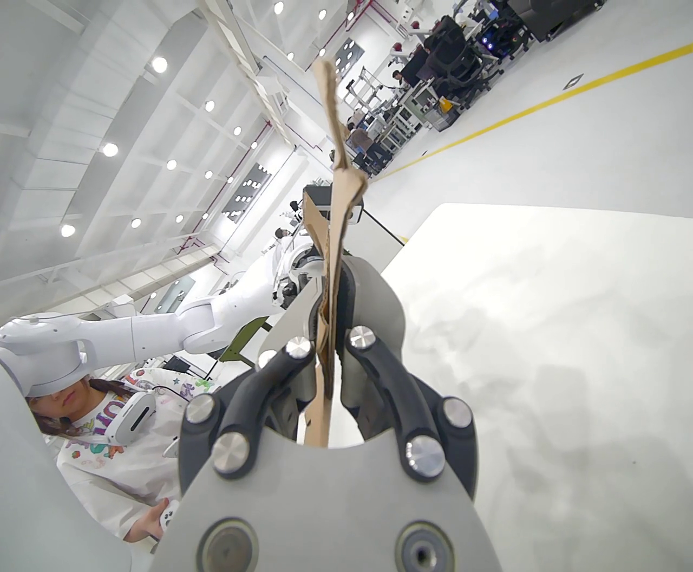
> Distance from camera: which is greater, the spot at pixel (124,249) or the spot at pixel (155,390)?
The spot at pixel (124,249).
> Let me know the depth of the spot at pixel (498,371). (in meters)
0.260 meters.
> Seen from the camera, which is farther off, the spot at pixel (374,330) or the spot at pixel (577,371)?
The spot at pixel (577,371).
> Depth comparison between the spot at pixel (606,134) and the spot at pixel (502,125): which is farther?
The spot at pixel (502,125).
